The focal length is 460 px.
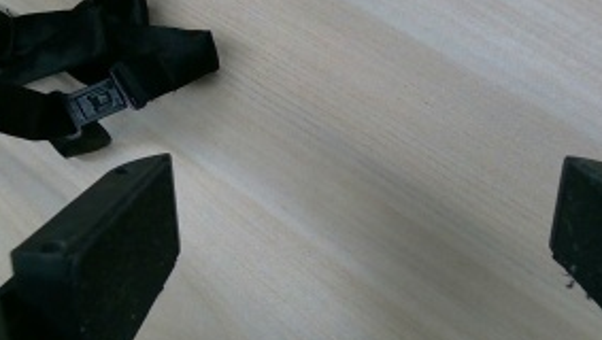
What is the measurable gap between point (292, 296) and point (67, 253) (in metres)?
0.106

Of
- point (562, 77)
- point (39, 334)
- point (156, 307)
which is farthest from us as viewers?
point (156, 307)

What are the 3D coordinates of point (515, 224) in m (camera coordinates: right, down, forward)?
(0.069, 0.017, 0.147)

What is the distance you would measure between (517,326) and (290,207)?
83mm

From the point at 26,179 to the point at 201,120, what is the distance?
7.7 centimetres

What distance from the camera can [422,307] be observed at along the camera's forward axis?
15.1cm

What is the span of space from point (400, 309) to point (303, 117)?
73mm

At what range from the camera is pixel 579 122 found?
145mm

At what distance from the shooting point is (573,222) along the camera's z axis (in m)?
0.088

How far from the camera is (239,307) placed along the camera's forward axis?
0.542 ft

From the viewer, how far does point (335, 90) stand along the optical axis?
0.165 meters

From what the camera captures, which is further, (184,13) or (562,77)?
(184,13)

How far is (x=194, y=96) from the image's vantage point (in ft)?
0.582

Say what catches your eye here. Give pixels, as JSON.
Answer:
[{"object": "bow tie", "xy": [35, 75]}]

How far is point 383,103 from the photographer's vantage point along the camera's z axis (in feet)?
0.526

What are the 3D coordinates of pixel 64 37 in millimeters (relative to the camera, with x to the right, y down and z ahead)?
(-81, -46, 160)

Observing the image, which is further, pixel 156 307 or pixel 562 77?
pixel 156 307

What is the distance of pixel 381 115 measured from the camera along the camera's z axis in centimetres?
16.0
